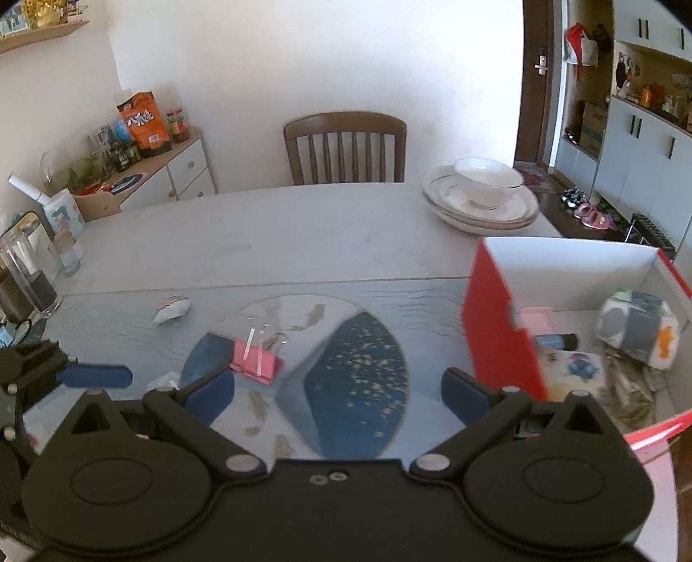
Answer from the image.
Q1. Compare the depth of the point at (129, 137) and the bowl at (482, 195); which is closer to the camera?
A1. The bowl at (482, 195).

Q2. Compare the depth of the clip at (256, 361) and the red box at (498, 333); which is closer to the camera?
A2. The red box.

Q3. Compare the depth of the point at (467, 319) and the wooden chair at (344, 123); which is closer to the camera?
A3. The point at (467, 319).

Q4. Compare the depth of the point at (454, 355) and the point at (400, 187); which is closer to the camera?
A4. The point at (454, 355).

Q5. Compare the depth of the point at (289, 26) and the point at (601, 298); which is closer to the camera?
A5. The point at (601, 298).

